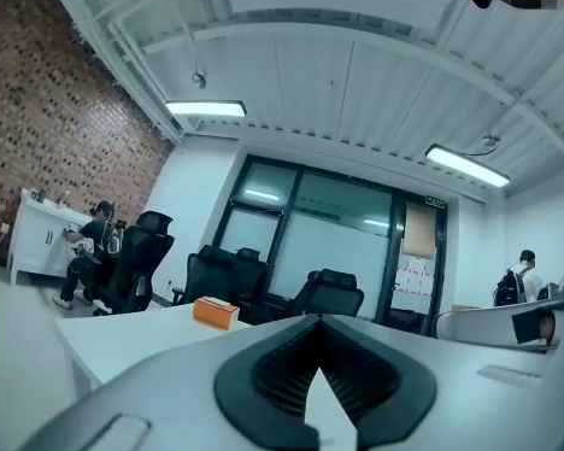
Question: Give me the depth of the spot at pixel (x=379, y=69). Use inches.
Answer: ~47.2 in

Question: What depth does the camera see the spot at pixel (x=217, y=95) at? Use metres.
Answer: ~2.197 m

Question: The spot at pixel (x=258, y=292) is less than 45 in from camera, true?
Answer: no

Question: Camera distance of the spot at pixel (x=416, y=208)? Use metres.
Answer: ~2.352 m

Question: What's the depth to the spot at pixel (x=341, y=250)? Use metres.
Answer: ~2.421 m

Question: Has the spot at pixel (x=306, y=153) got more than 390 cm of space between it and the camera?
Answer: no

